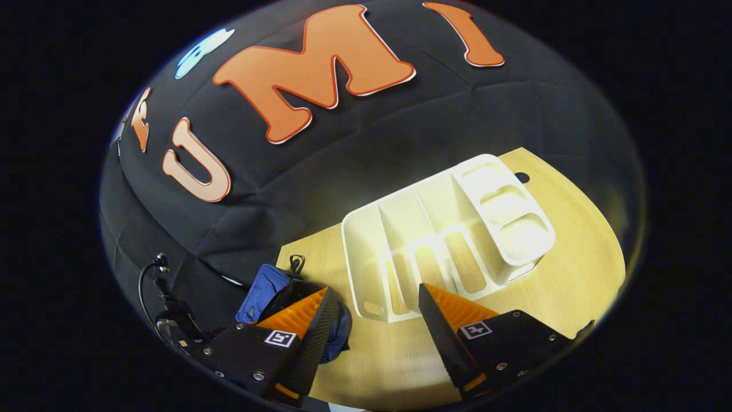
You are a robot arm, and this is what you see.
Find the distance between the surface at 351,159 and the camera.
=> Estimated at 44.2 centimetres.
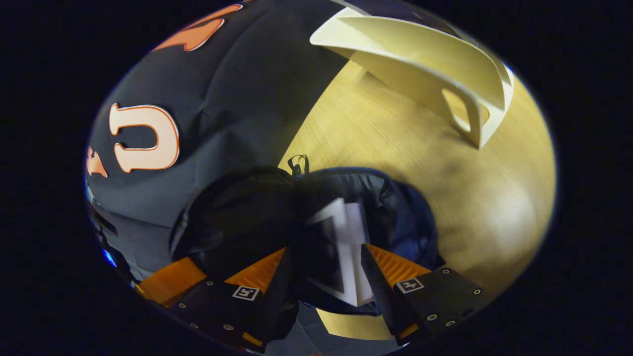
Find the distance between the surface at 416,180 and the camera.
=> Estimated at 19.6 centimetres.
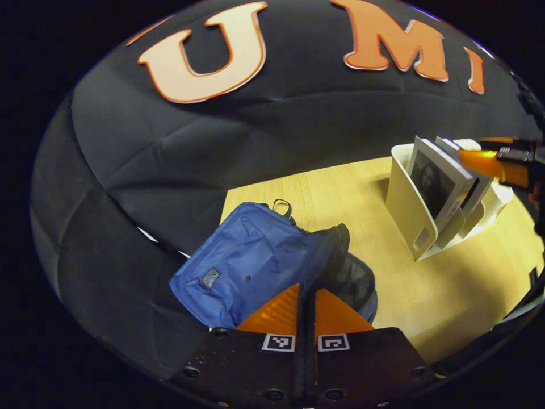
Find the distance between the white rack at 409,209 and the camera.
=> Estimated at 32.3 centimetres.
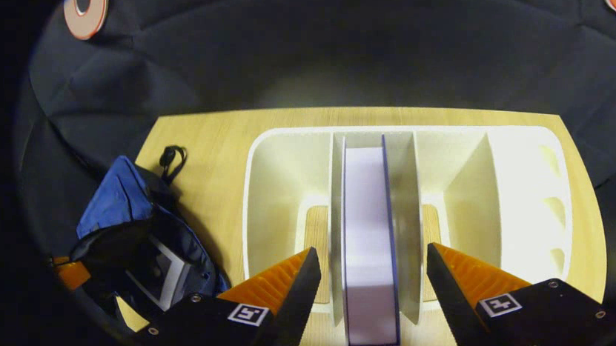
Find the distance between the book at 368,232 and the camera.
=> Estimated at 13.0 centimetres.
